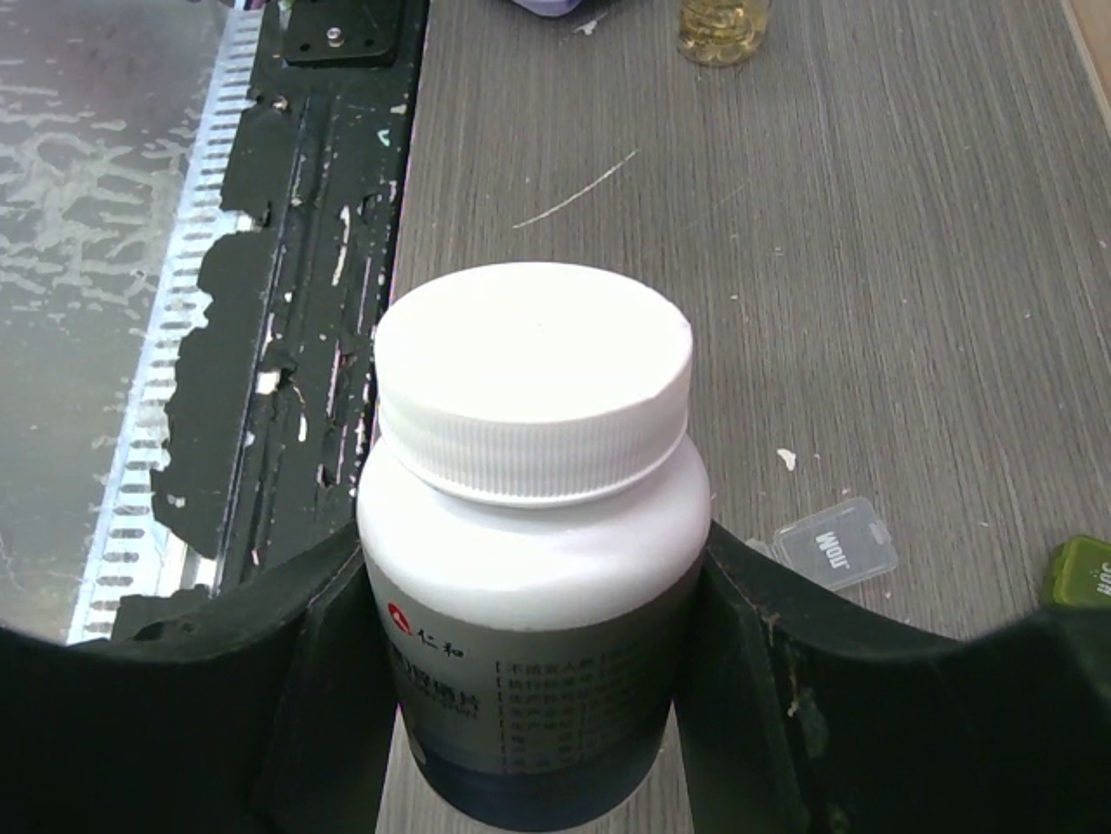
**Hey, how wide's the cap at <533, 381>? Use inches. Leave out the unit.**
1.5

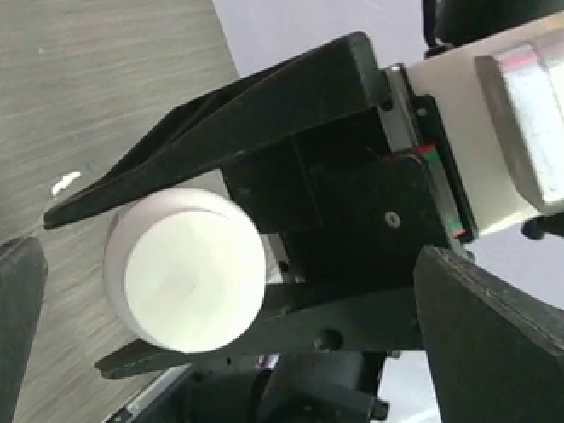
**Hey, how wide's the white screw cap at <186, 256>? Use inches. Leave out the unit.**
1.7

